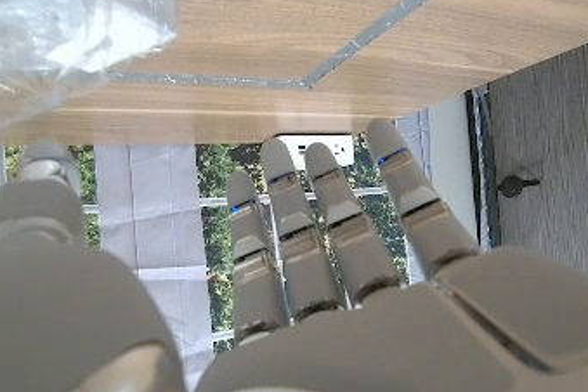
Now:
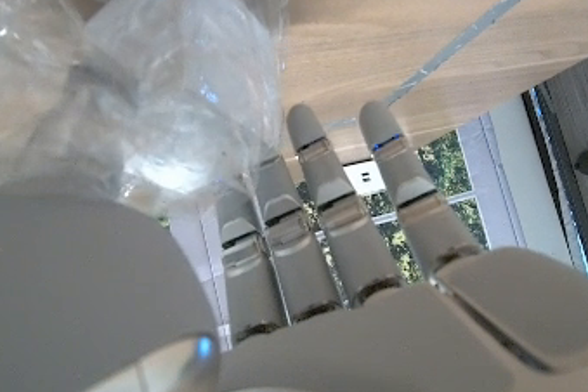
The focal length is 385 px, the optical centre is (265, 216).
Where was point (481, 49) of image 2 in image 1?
[410, 34]
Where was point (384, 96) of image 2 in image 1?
[317, 61]
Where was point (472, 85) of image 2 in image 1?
[405, 74]
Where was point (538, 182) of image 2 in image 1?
[465, 196]
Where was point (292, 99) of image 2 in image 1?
[222, 38]
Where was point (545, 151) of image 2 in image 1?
[477, 168]
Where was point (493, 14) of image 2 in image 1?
out of view
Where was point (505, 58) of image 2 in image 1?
[434, 51]
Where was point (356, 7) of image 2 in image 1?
out of view
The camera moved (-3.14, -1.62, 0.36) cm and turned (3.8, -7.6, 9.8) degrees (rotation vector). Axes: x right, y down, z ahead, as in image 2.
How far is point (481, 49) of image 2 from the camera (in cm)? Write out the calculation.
Same point in image 1: (410, 34)
Lens distortion: small, but non-square pixels can throw off triangulation
Depth by eye ≈ 28.6 cm
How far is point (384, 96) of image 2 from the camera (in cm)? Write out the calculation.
Same point in image 1: (317, 61)
Lens distortion: small, but non-square pixels can throw off triangulation
Depth by eye ≈ 32.8 cm
